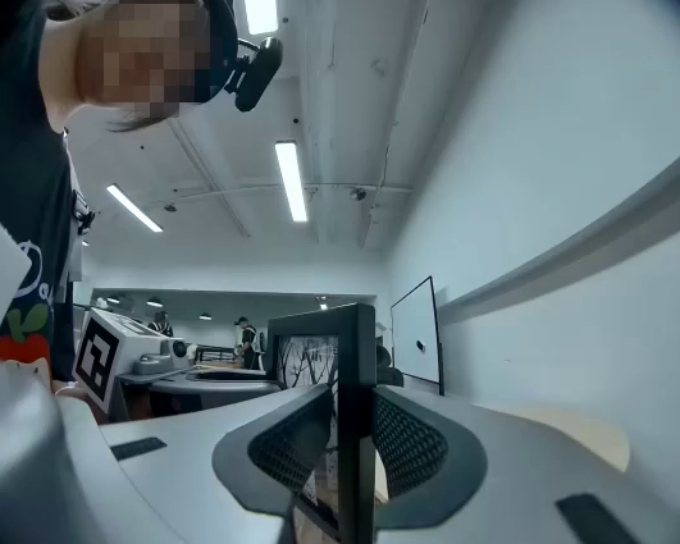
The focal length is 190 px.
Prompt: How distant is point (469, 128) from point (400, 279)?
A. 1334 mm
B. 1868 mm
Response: B

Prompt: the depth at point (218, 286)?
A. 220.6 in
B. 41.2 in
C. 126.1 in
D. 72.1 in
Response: C

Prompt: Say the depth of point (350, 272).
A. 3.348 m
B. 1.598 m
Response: A

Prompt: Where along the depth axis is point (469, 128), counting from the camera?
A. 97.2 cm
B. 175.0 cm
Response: A

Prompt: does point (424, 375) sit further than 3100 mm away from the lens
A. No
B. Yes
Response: A

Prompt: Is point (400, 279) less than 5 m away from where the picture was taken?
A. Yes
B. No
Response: A

